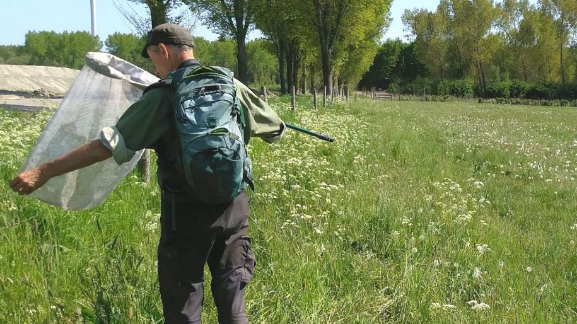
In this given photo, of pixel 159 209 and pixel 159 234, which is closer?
pixel 159 234

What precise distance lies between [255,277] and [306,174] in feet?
11.2

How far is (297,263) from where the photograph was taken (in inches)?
180

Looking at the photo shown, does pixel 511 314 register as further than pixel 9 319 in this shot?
Yes

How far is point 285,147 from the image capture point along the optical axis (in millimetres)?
9431

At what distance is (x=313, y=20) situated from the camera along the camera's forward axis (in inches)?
1397

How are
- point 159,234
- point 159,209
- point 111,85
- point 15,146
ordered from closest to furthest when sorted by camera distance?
1. point 111,85
2. point 159,234
3. point 159,209
4. point 15,146

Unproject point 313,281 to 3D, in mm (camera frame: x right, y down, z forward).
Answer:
(206, 974, 4327)

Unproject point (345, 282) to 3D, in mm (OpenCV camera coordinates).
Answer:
(485, 1032, 4533)

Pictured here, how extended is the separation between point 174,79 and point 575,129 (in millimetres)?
22029

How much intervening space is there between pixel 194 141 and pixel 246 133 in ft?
2.53

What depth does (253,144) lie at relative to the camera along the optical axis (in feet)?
34.9

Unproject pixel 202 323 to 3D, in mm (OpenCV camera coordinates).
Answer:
(-592, 1113, 3667)

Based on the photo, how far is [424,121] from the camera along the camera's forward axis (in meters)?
23.9

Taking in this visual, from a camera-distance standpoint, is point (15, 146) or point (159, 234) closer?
point (159, 234)

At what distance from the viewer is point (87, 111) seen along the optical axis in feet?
12.0

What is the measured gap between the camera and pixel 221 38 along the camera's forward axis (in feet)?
151

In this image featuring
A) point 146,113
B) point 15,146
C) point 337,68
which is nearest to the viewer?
point 146,113

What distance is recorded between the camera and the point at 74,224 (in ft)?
16.9

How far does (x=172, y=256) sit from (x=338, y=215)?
135 inches

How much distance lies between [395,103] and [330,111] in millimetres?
33445

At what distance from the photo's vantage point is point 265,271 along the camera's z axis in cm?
459

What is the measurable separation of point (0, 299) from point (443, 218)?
4.67 m
